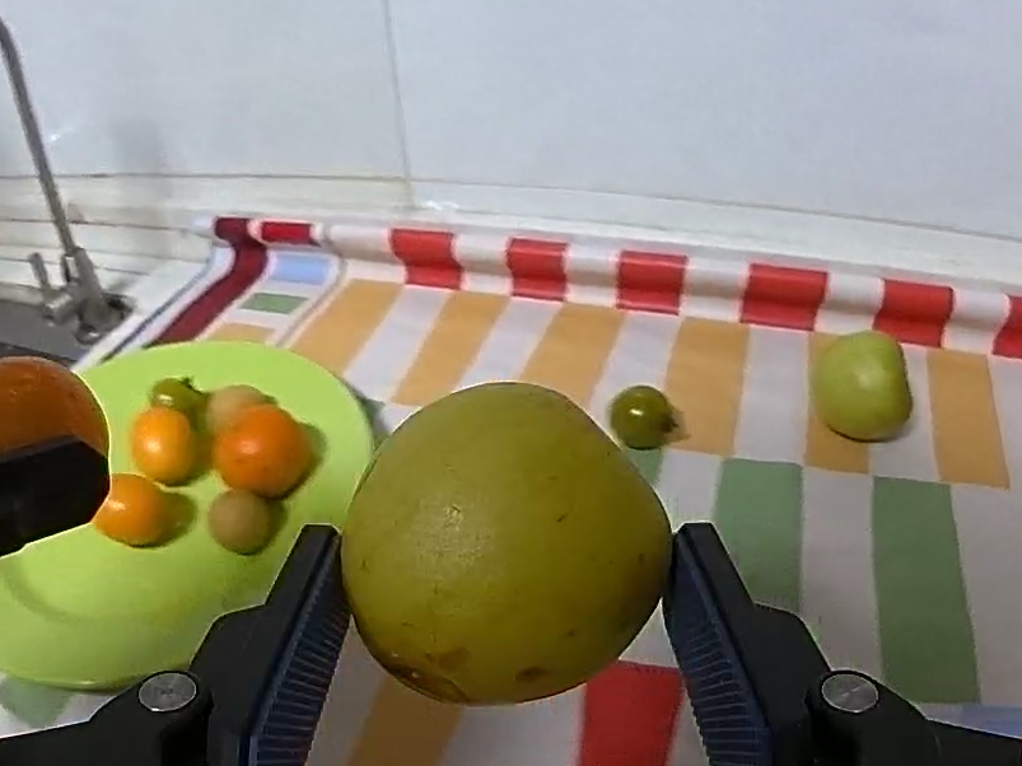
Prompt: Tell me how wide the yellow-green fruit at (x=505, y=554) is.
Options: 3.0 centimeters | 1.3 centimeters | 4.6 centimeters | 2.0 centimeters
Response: 4.6 centimeters

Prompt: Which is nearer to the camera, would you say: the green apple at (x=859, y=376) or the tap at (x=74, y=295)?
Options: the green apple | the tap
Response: the green apple

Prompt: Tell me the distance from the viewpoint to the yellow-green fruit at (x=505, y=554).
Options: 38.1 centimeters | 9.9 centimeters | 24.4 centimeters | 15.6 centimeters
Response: 9.9 centimeters

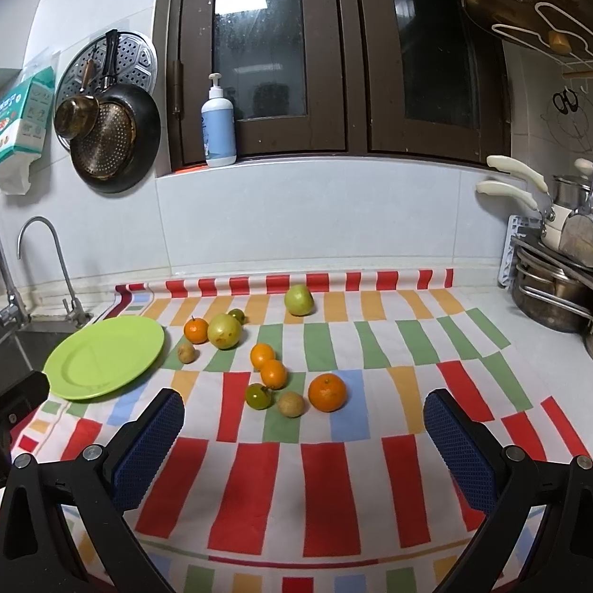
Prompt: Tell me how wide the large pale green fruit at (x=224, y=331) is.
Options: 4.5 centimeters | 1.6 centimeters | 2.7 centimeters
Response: 4.5 centimeters

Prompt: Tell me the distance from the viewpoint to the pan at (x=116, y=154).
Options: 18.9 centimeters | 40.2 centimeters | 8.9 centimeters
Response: 40.2 centimeters

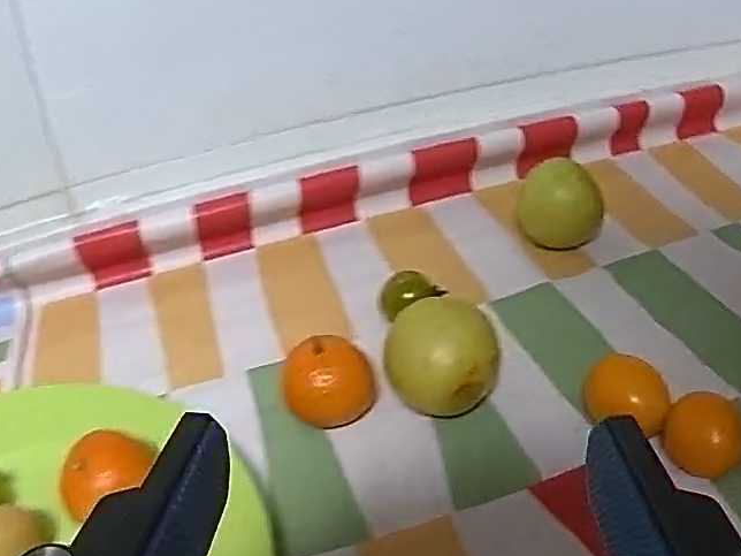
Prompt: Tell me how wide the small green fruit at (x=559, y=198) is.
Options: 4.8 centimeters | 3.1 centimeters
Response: 4.8 centimeters

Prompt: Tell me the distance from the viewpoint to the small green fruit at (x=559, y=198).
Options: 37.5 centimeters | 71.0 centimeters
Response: 37.5 centimeters

